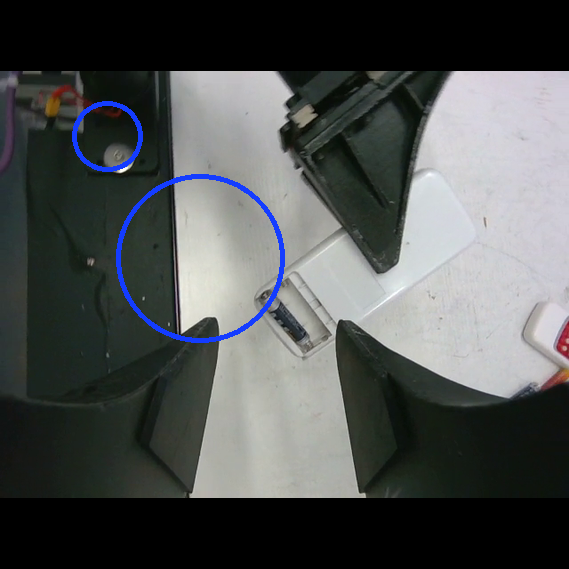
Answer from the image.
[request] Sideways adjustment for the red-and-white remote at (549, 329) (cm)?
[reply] Right: 29.3 cm
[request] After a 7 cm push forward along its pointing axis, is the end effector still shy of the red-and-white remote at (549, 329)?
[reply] Yep
